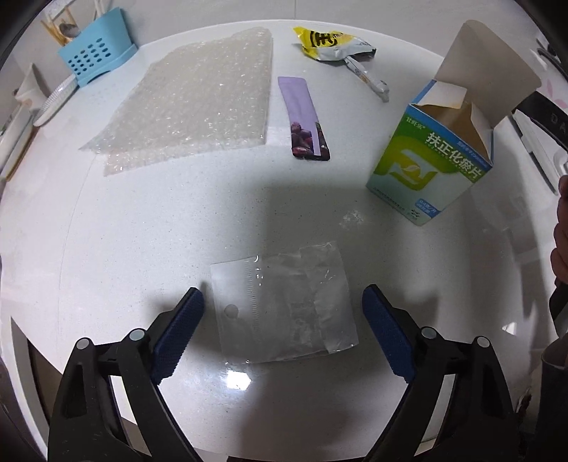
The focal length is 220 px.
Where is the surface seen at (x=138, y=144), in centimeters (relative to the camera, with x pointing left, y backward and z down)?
(13.1, -15.7, -8.1)

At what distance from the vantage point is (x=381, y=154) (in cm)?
14.8

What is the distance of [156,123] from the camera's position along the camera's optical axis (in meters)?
0.16

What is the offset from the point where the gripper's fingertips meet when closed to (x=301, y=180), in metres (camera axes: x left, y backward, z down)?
(-0.013, -0.010, -0.069)

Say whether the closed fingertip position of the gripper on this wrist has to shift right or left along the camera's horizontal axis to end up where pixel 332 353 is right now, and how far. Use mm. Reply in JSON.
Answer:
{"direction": "right", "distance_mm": 29}

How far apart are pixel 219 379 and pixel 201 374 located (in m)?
0.01

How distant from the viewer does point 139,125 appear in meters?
0.17

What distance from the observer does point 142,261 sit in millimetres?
125

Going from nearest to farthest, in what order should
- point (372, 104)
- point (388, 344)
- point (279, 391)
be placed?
point (388, 344)
point (279, 391)
point (372, 104)

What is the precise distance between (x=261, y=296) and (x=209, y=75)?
9.05 inches

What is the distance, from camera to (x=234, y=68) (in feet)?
0.61

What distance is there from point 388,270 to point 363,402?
0.281 feet

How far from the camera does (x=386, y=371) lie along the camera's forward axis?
10.2 centimetres

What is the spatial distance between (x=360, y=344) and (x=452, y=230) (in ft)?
0.35

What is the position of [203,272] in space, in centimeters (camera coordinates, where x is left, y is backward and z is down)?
(4.7, -12.3, 2.3)

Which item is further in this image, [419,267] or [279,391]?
[419,267]

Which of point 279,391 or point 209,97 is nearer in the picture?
point 279,391

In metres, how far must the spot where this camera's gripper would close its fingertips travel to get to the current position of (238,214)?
0.05

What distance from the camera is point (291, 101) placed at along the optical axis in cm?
16.3

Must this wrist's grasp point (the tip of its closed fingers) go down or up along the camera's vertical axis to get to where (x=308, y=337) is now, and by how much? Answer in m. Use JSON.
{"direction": "down", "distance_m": 0.023}

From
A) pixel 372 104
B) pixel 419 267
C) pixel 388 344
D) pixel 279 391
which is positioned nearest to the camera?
pixel 388 344

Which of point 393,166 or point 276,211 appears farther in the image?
point 276,211

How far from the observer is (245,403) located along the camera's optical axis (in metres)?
0.10

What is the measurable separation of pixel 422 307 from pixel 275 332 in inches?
3.72

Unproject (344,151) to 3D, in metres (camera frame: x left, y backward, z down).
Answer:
(-0.046, -0.148, -0.060)

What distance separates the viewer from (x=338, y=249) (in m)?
0.13

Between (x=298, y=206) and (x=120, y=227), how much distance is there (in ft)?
0.43
